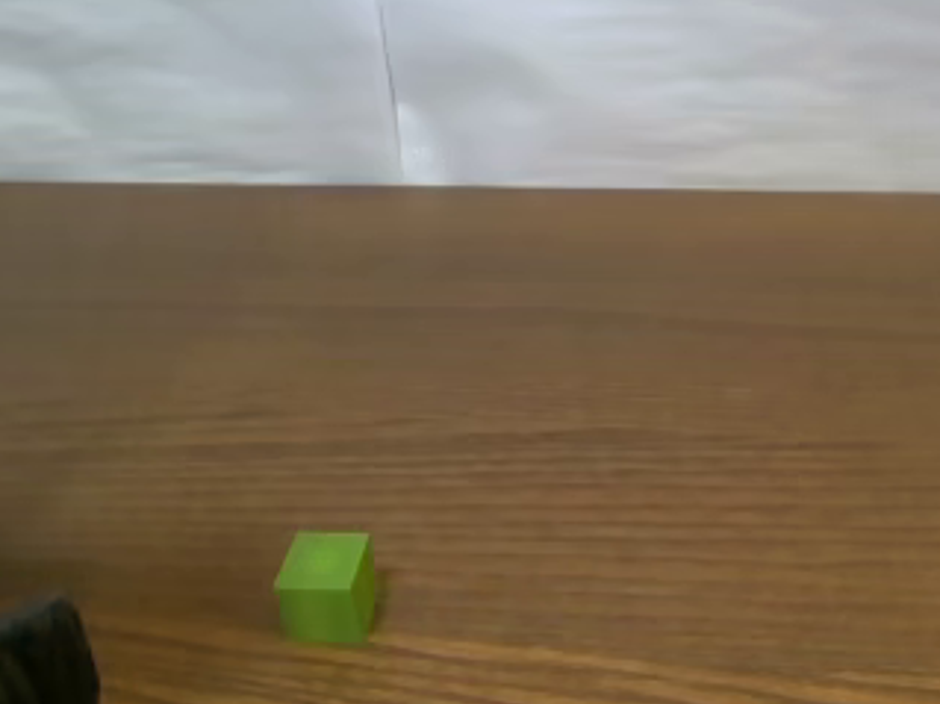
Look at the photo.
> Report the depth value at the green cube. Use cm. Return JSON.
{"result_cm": 32.1}
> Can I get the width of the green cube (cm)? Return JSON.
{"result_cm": 3.3}
